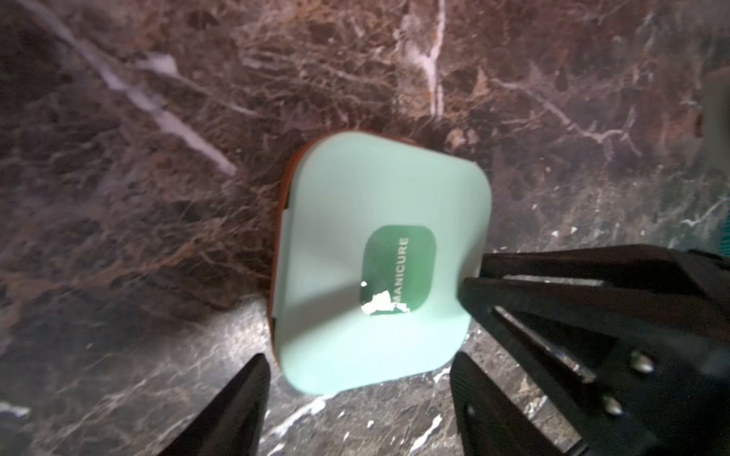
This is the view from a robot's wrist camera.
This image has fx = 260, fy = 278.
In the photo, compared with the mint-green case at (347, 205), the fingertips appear lower.
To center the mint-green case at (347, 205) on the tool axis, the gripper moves 0.5 cm to the left and 4.7 cm up.
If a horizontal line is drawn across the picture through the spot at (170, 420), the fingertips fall above it.
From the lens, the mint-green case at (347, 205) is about 10.3 cm away.
